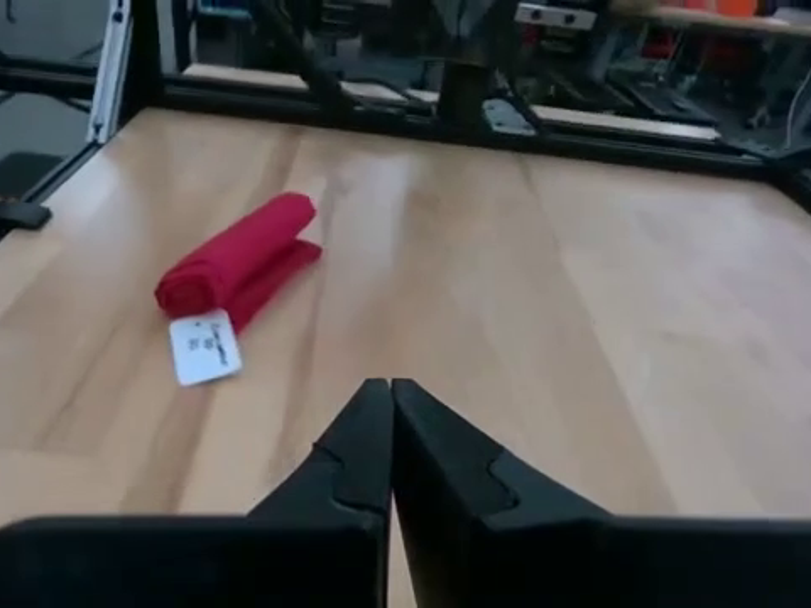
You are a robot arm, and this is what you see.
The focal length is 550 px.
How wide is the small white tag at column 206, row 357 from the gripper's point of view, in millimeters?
34
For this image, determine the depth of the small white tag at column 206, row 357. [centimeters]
30.1
